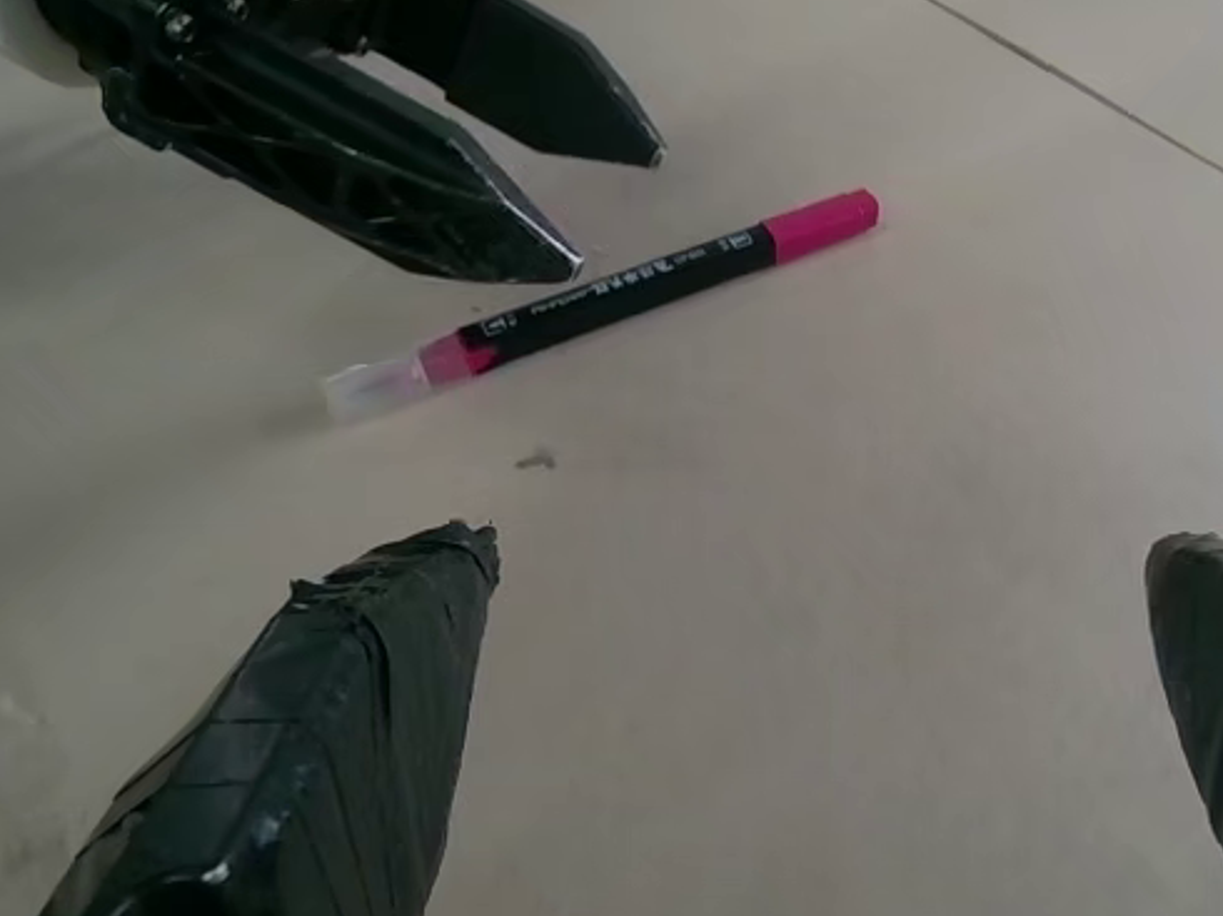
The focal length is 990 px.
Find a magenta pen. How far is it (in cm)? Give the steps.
Position in the image: (487, 345)
Opposite edges: (330, 403), (876, 202)
Apparent size = √((876 - 330)² + (403 - 202)²) = 582 px
True size ≈ 14.7 cm
Depth = focal length · true size / apparent size = 990 · 14.7 / 582 = 25.0 cm
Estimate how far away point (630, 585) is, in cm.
19.8
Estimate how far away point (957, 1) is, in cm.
33.6
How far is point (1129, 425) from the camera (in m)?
0.220
